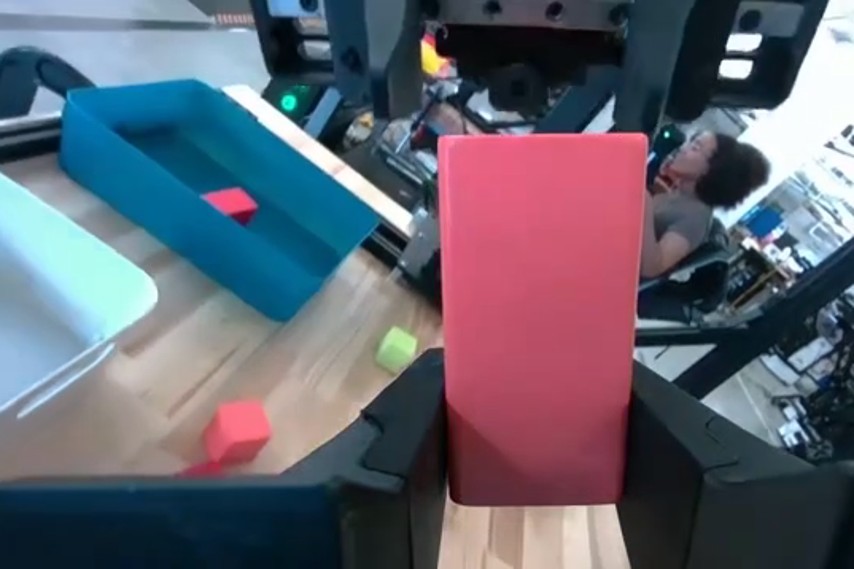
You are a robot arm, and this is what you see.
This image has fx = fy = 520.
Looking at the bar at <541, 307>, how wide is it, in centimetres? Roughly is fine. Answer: around 3 cm
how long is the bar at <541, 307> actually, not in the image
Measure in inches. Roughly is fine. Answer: around 2 in
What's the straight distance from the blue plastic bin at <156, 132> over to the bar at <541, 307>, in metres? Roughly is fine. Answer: around 0.61 m
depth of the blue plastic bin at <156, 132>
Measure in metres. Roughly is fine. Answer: around 0.54 m
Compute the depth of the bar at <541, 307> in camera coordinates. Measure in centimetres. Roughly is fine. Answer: around 8 cm
